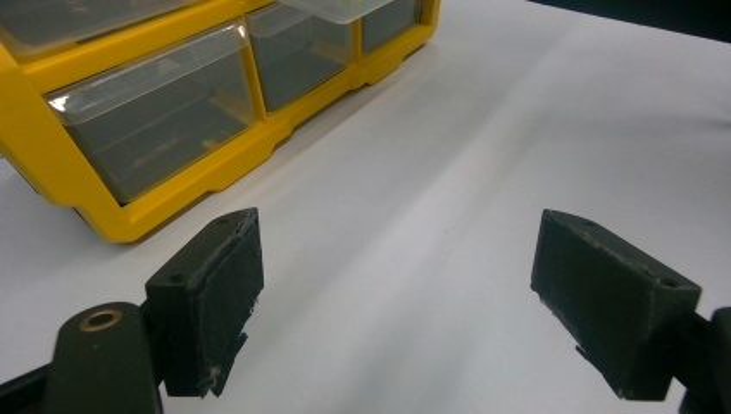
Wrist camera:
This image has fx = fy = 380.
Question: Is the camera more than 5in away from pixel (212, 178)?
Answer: yes

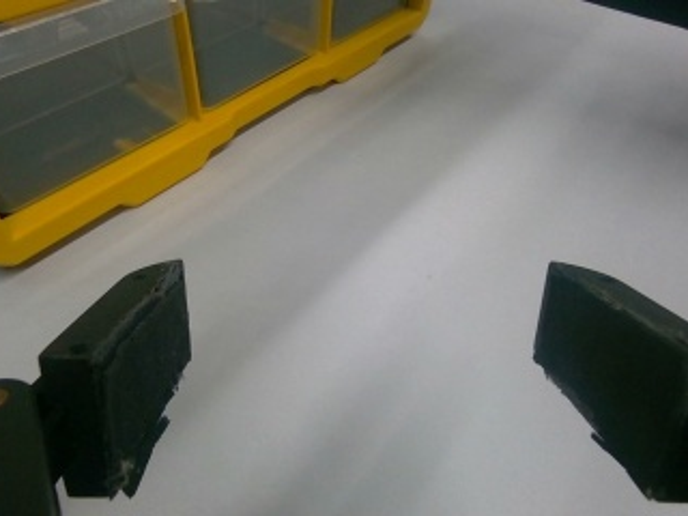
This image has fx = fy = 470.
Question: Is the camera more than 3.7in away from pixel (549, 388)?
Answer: yes

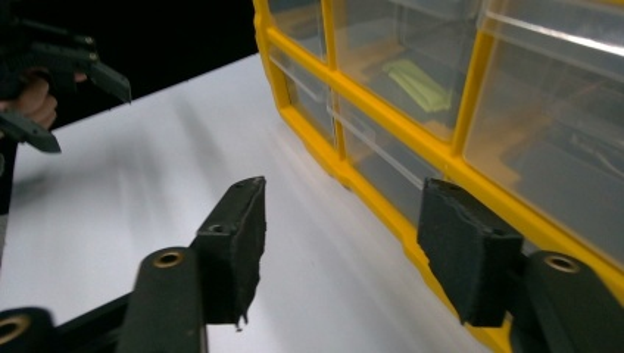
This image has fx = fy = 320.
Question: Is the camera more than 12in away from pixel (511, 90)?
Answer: no

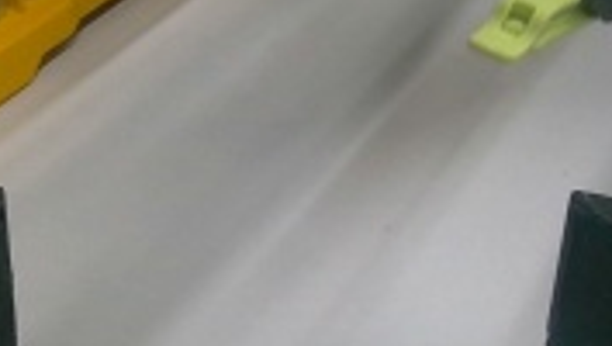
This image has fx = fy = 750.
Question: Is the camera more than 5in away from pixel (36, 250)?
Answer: yes

